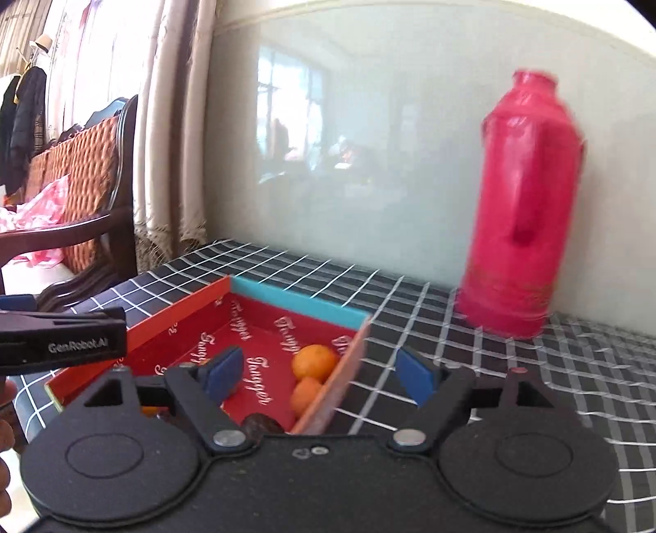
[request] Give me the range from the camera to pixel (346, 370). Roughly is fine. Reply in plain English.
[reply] About 24 cm.
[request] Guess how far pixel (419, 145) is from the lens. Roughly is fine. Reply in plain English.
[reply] I'd estimate 47 cm.
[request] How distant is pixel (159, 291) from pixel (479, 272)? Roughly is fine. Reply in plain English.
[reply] I get 46 cm.
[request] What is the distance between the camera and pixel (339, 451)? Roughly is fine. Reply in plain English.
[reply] Maybe 5 cm.
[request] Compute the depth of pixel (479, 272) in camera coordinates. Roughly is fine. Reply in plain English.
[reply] Its depth is about 37 cm.
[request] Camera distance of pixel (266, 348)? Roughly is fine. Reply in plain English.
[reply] Its depth is about 32 cm.
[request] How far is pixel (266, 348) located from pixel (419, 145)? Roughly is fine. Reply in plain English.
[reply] Just about 41 cm.
